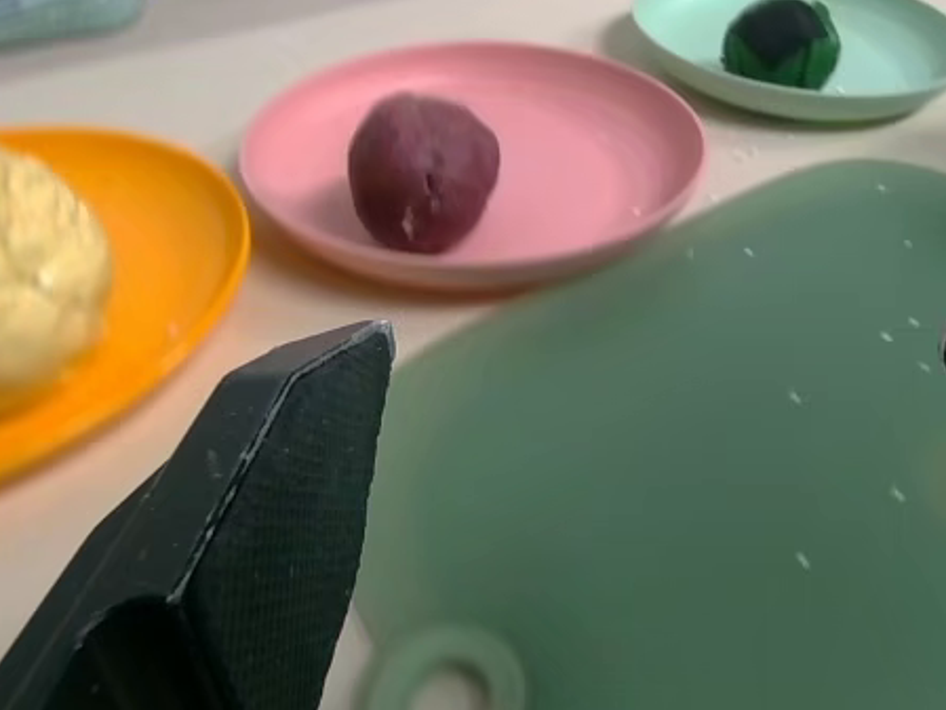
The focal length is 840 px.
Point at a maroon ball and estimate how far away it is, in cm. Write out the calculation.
Pixel: (420, 152)
Edges: (349, 162), (494, 186)
Apparent size = √((494 - 349)² + (186 - 162)²) = 147 px
Actual size ≈ 5.3 cm
Depth = focal length × actual size / apparent size = 840 × 5.3 / 147 = 30.3 cm
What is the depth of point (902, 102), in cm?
41.7
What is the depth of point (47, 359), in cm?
23.5
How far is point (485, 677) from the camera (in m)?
0.186
